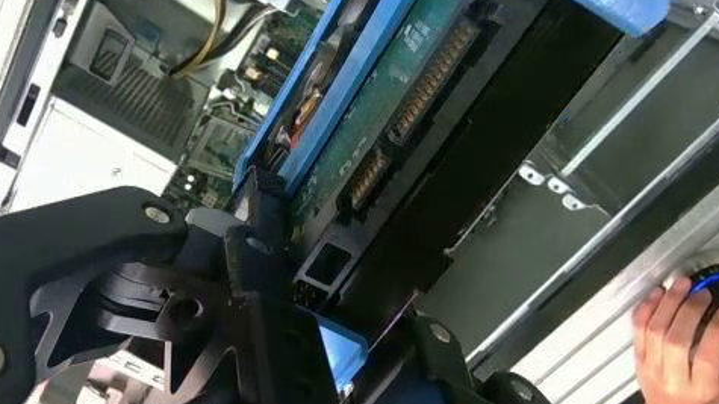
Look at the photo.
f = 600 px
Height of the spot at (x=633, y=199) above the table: 17cm.
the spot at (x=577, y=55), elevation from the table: 38cm.
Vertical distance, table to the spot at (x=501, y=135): 38cm.
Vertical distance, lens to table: 49cm.
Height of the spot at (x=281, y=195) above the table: 36cm.
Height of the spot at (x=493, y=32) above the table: 38cm.
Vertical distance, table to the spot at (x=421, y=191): 38cm.
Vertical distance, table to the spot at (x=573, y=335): 0cm.
